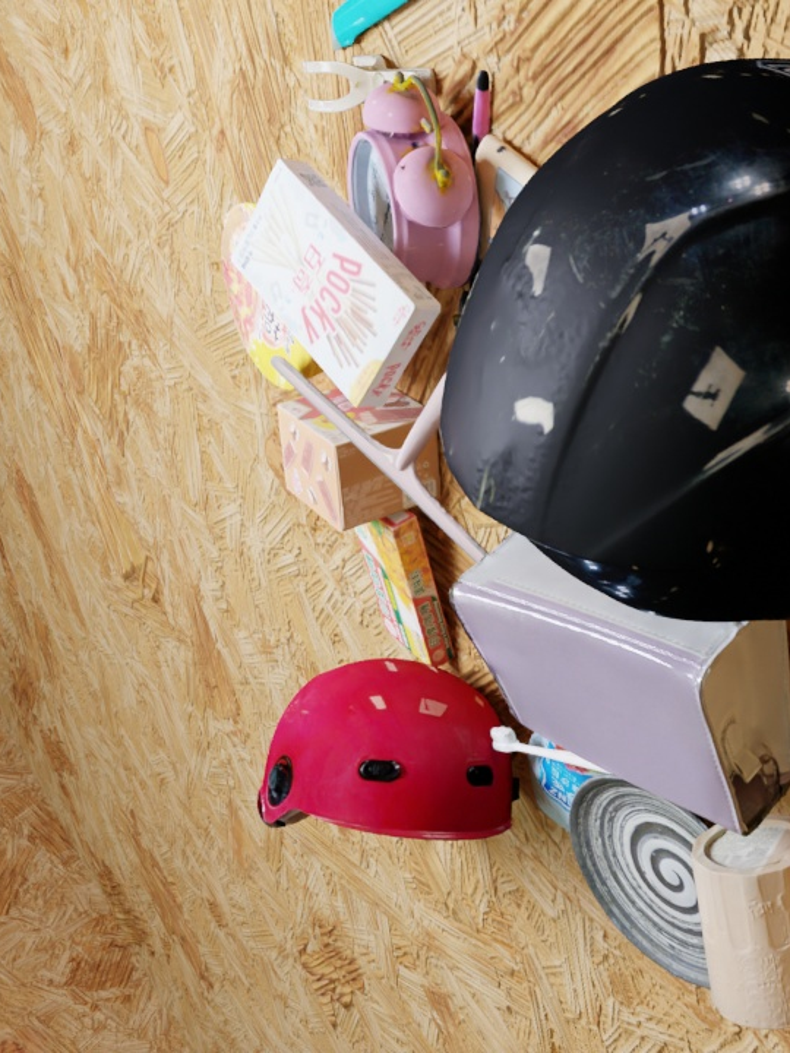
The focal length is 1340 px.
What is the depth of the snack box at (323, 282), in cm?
87.9
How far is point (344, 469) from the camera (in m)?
1.036
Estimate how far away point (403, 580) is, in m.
1.120
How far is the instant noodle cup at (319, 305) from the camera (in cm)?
100.4
